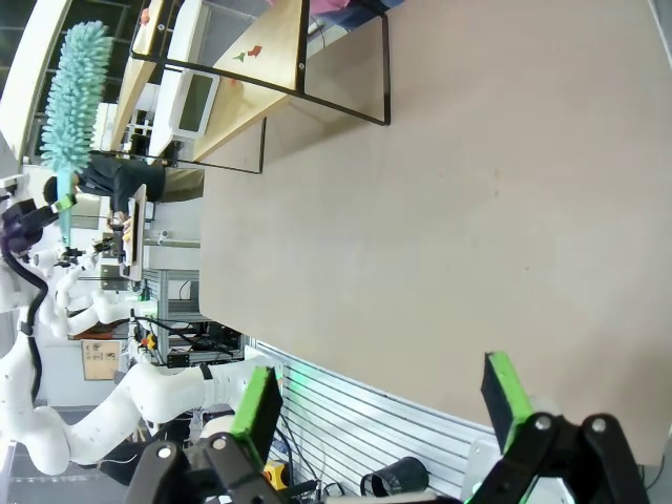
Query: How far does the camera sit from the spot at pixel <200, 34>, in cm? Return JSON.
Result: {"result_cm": 200}
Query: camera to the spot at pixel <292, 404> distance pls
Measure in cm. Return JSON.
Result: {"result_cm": 94}
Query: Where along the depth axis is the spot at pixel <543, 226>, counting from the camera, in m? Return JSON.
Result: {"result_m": 0.34}
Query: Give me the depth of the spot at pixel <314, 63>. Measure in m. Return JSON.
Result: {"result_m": 0.70}
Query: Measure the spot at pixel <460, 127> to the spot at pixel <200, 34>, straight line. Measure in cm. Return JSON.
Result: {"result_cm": 224}
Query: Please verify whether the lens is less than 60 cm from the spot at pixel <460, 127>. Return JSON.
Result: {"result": true}
